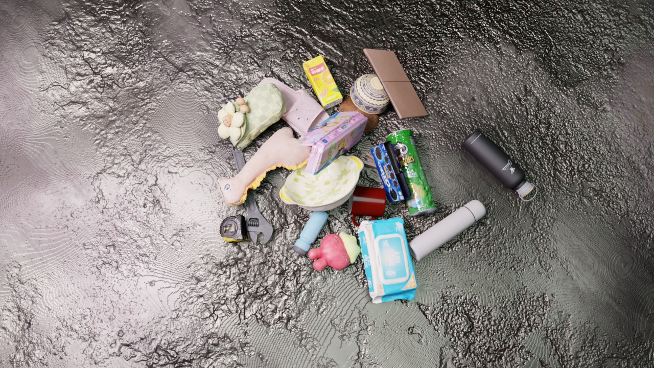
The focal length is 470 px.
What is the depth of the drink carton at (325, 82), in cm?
126.0
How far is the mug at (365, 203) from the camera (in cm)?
118.6
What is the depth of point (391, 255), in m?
1.121
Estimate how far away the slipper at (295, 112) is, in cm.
122.8
